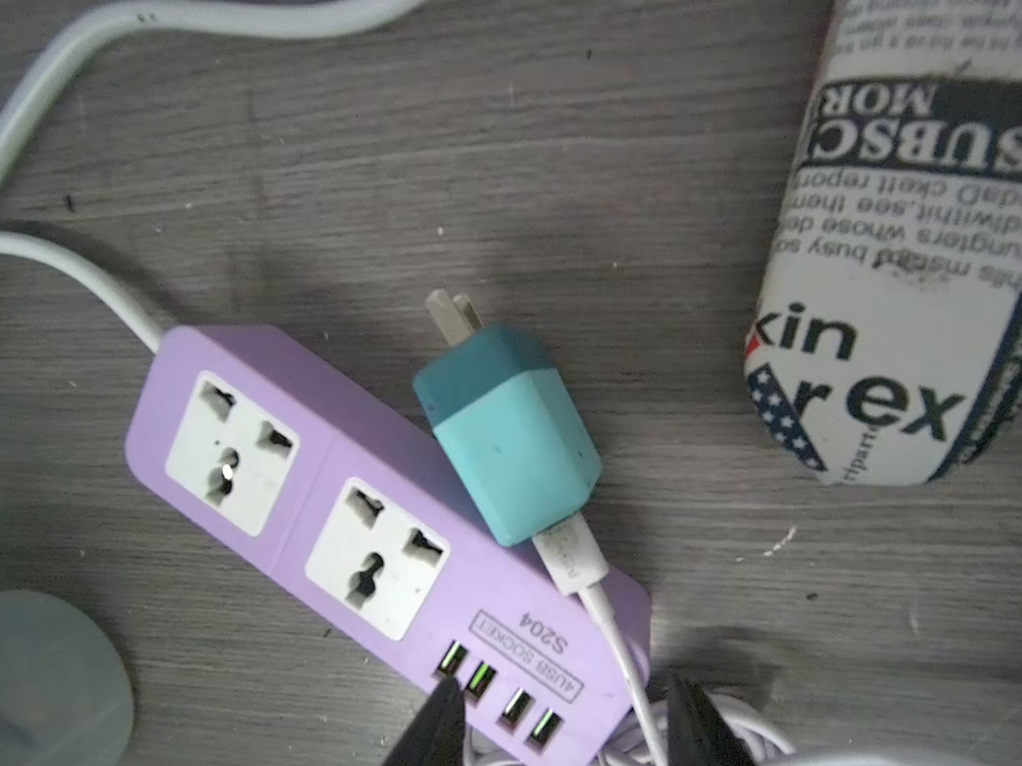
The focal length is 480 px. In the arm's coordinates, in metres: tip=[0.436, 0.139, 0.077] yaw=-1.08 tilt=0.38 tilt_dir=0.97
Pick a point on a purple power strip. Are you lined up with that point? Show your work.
Purple power strip: pixel (492, 604)
Going straight down, the gripper lands at: (597, 627)
Offset right in the image ≈ -0.028 m
Offset up in the image ≈ 0.003 m
Image right, in the arm's axes = (cos(yaw), sin(yaw)) = (cos(-1.08), sin(-1.08)) = (0.471, -0.882)
Image up, in the arm's axes = (-sin(yaw), cos(yaw)) = (0.882, 0.471)
Move = offset right × image right + offset up × image up = -0.028 × (0.471, -0.882) + 0.003 × (0.882, 0.471) = (-0.011, 0.026) m
New position = tip + move = (0.436, 0.139) + (-0.011, 0.026) = (0.425, 0.165) m
Distance to move = √((-0.011)² + 0.026²) = 0.028 m
Lined up (within 0.02 m)? 0.028 ≥ 0.02, so no
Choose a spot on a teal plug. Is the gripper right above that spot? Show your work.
Teal plug: pixel (492, 393)
Going straight down, the gripper lands at: (597, 627)
Offset right in the image ≈ -0.022 m
Offset up in the image ≈ 0.056 m
Image right, in the arm's axes = (cos(yaw), sin(yaw)) = (cos(-1.08), sin(-1.08)) = (0.471, -0.882)
Image up, in the arm's axes = (-sin(yaw), cos(yaw)) = (0.882, 0.471)
Move = offset right × image right + offset up × image up = -0.022 × (0.471, -0.882) + 0.056 × (0.882, 0.471) = (0.039, 0.046) m
New position = tip + move = (0.436, 0.139) + (0.039, 0.046) = (0.475, 0.185) m
Distance to move = √(0.039² + 0.046²) = 0.060 m
Lined up (within 0.02 m)? 0.060 ≥ 0.02, so no
